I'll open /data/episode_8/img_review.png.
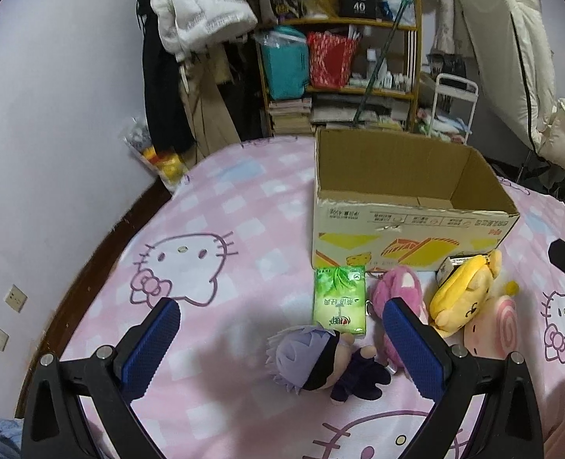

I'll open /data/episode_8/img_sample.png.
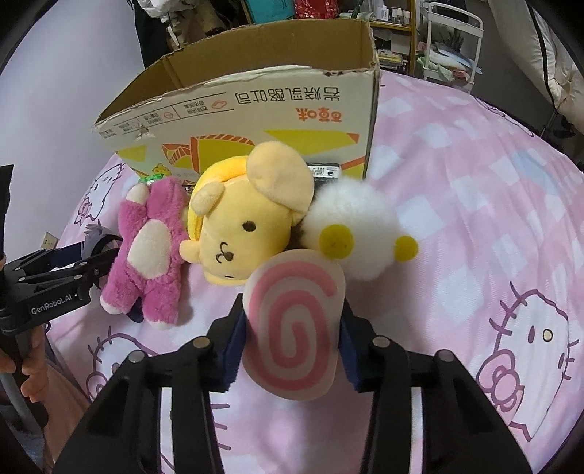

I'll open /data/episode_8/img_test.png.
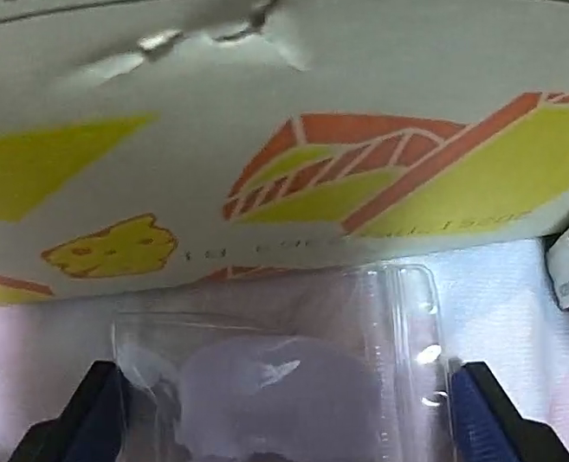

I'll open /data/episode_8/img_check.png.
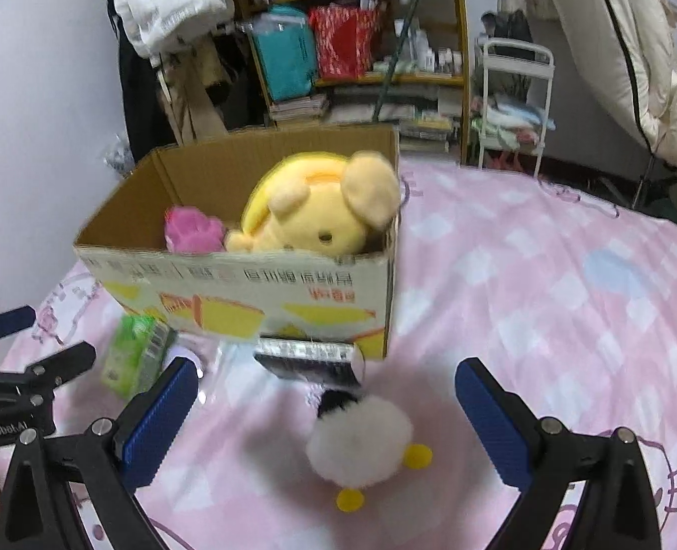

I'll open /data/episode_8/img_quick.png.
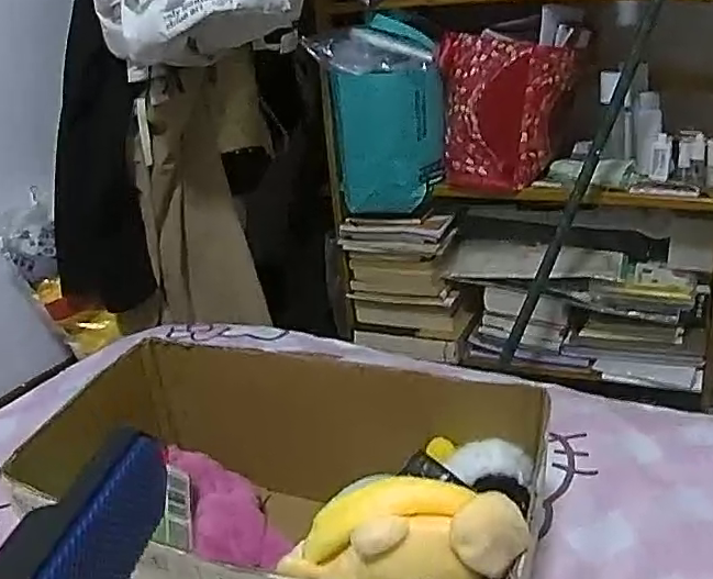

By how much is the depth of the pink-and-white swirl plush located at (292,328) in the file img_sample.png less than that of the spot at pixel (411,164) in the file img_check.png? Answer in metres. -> 0.300m
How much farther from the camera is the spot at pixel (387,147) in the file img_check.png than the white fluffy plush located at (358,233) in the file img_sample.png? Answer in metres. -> 0.121m
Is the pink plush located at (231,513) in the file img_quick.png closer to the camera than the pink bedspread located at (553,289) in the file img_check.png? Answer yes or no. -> no
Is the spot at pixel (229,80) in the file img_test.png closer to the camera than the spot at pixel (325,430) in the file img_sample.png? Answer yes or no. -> yes
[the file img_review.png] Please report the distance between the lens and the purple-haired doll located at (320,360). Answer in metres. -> 0.172m
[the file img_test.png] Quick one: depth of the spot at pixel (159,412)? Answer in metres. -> 0.111m
